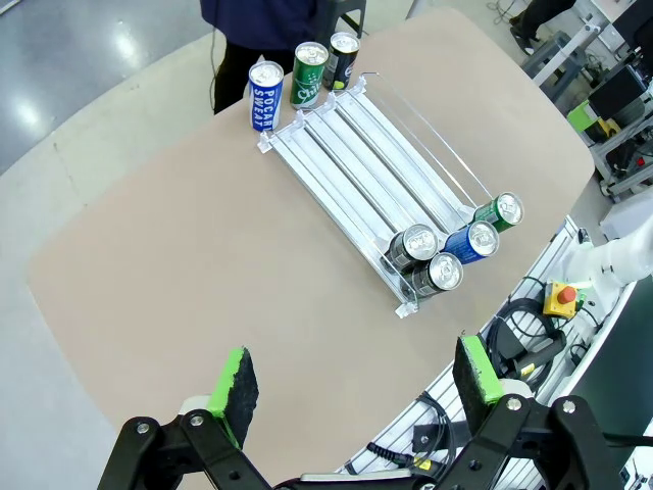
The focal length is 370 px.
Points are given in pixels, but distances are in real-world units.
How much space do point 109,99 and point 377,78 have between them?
4.869 ft

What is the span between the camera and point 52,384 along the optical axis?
3.816ft

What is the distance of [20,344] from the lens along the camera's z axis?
1.167 metres

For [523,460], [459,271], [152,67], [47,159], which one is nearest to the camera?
[459,271]

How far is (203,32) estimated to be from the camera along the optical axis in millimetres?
1697

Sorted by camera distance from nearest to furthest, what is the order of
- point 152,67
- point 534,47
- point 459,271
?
1. point 459,271
2. point 152,67
3. point 534,47

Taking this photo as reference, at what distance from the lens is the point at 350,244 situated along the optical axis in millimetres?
602

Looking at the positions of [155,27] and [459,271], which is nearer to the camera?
[459,271]

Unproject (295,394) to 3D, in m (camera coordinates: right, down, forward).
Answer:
(-0.046, 0.221, 0.532)

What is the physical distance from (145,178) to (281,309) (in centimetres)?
31.9

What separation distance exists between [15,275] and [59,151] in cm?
61.8

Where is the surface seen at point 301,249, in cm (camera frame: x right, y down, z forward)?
(-3.9, 0.1, 58.6)

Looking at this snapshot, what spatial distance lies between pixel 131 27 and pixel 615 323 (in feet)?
8.389

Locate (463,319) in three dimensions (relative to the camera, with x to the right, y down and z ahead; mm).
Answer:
(241, 122, 607)

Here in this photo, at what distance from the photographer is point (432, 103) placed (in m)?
0.708

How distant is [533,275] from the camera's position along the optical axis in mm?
823

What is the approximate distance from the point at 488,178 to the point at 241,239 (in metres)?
0.491

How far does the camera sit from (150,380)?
0.497m

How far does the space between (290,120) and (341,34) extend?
0.185 m

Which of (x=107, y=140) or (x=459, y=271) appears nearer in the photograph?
(x=459, y=271)

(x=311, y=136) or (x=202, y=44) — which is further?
(x=202, y=44)

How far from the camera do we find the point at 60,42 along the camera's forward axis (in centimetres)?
155.0

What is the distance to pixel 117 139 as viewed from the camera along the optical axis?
1469mm
